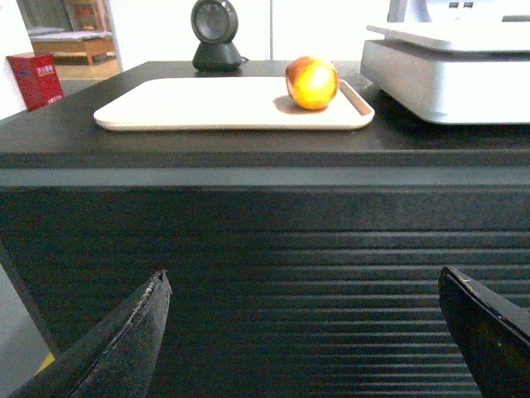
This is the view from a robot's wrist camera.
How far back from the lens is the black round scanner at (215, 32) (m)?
Roughly 0.659 m from the viewpoint.
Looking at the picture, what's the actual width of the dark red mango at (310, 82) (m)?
Close to 0.060 m.
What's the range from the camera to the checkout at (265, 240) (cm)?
Looks like 34.4 cm.
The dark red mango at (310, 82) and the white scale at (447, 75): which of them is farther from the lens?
The farther one is the dark red mango.
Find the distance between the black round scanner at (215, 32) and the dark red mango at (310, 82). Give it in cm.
The distance is about 37.7 cm.
